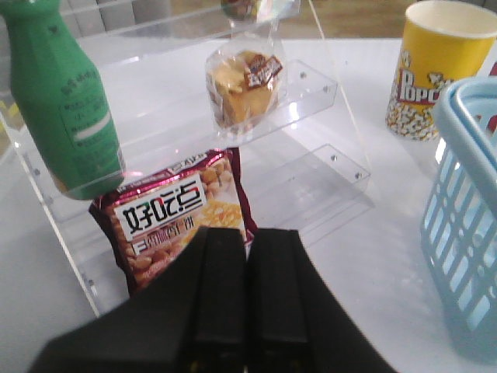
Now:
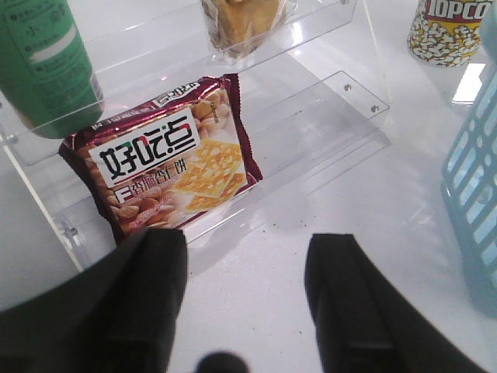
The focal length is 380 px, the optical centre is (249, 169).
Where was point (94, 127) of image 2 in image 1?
[119, 190]
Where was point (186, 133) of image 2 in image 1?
[195, 194]
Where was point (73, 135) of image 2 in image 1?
[100, 197]
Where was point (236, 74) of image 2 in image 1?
[237, 148]
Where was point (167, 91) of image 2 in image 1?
[179, 160]
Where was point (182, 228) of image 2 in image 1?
hidden
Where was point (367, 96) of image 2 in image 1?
[351, 165]
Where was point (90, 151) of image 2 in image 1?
[115, 209]
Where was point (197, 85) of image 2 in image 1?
[205, 156]
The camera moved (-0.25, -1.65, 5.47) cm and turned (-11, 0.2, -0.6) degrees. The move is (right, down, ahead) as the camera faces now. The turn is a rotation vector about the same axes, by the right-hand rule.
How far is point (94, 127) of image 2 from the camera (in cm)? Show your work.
Match in image 1: (119, 190)
Lens distortion: small
With the camera's turn undone = (119, 190) rotated by (11, -0.2, 0.6) degrees = (117, 115)
Shift in x = 117 - 94 = 23 px
Pixels from centre = 117 - 249 = -132 px
Depth = (focal length * move right - pixels from centre * move ahead) / shift = (380 * (-0.25) - (-132) * 5.47) / 23 = (-95 - (-722.04)) / 23 = 627.04 / 23 = 27.3 cm
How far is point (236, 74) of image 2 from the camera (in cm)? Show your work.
Match in image 1: (237, 148)
Lens distortion: small
With the camera's turn undone = (237, 148) rotated by (11, -0.2, 0.6) degrees = (236, 73)
Shift in y = 73 - 74 = -1 px, too small to triangulate
Depth by eye: about 31.5 cm
